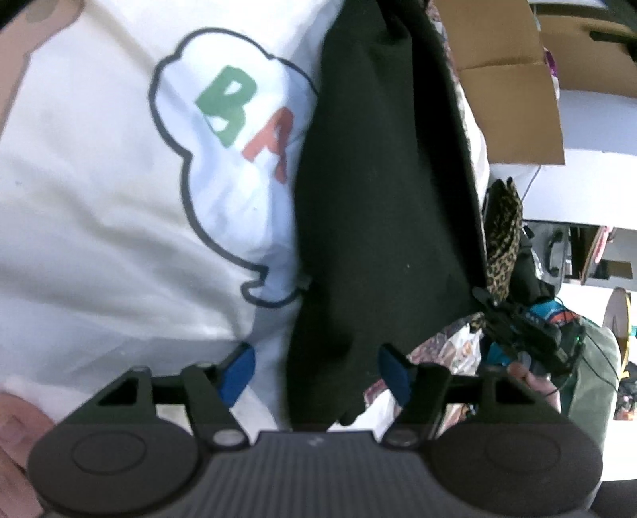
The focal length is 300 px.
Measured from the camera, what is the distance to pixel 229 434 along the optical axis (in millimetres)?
61

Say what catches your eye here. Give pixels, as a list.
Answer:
- black garment (378, 191)

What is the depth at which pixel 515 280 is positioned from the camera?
2.220 ft

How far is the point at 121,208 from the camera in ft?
0.315

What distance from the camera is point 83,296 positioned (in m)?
0.089

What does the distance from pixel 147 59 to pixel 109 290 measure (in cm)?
10.4

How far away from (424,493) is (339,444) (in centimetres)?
2.4

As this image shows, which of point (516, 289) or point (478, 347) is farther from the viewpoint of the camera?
point (516, 289)

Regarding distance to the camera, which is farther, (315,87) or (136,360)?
(315,87)

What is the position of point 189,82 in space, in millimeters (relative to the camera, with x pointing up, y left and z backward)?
(90, 61, -104)

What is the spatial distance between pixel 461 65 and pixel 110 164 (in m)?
0.713

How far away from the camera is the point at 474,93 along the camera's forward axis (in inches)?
18.37

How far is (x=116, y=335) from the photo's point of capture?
103mm

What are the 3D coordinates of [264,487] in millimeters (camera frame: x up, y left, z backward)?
(-41, 11, -45)

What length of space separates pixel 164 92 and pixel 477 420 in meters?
0.168

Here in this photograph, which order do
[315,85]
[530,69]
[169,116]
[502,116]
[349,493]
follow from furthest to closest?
1. [502,116]
2. [530,69]
3. [315,85]
4. [169,116]
5. [349,493]

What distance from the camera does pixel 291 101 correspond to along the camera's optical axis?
0.146 metres

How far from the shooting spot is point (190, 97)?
10.6 cm
